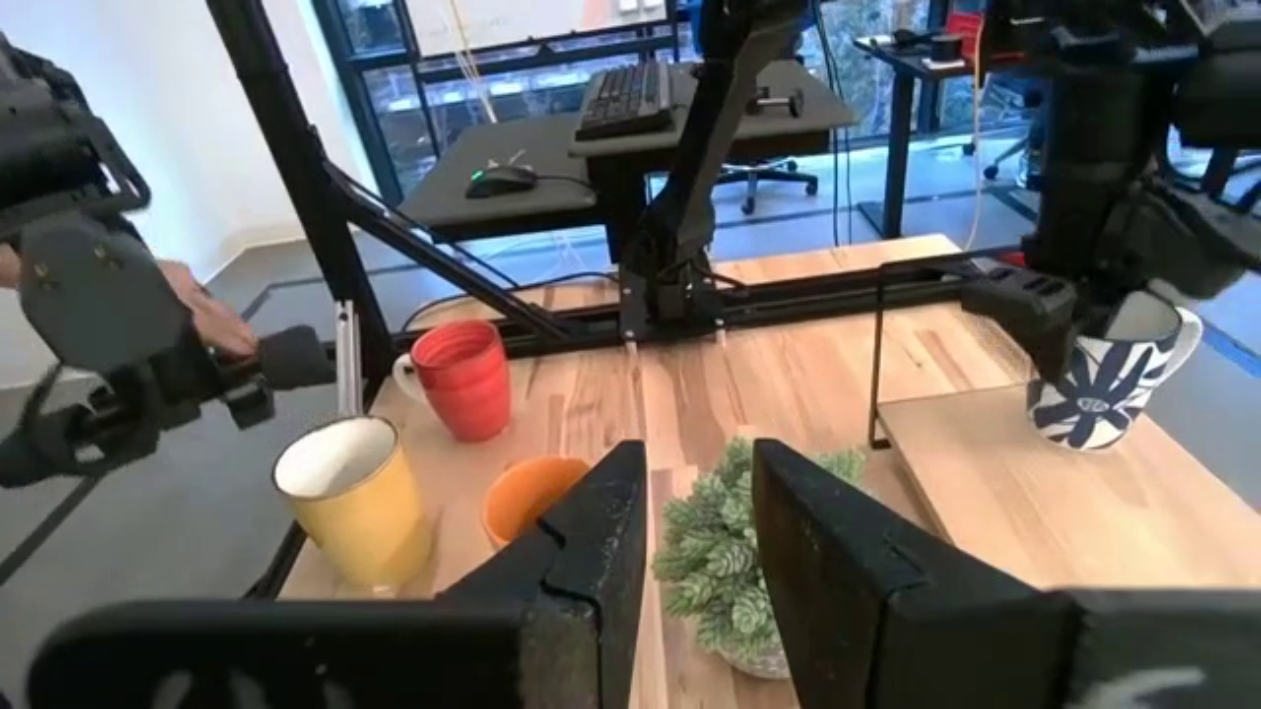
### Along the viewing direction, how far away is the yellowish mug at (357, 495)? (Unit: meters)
0.450

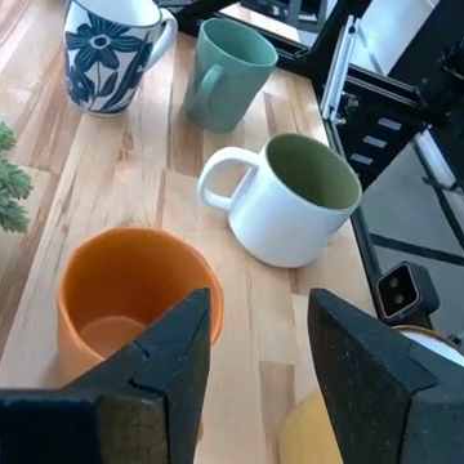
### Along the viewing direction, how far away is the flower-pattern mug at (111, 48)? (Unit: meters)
0.377

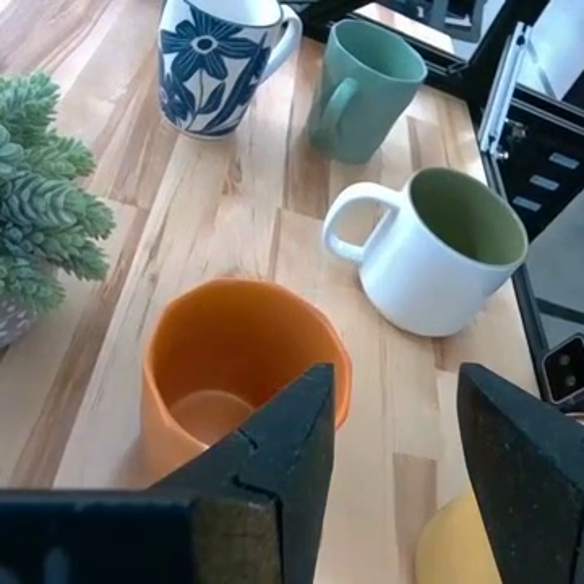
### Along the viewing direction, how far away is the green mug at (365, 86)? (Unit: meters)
0.432

